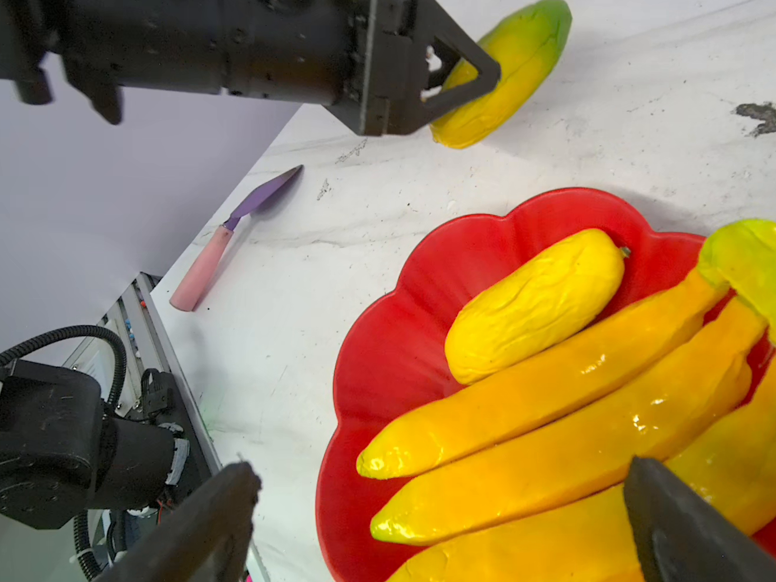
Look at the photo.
Query: jaws left of the green-yellow fruit at column 523, row 43?
Result: yes
Query: The gripper should back off from the yellow ridged fruit at column 539, row 305; which way should it move sideways?
Result: left
Query: Relative to the green-yellow fruit at column 523, row 43, is the yellow ridged fruit at column 539, row 305 up or down in the image?
Result: down
Query: Is the gripper's fingertip position past the green-yellow fruit at column 523, row 43 after moving 100 millimeters forward?
Result: no
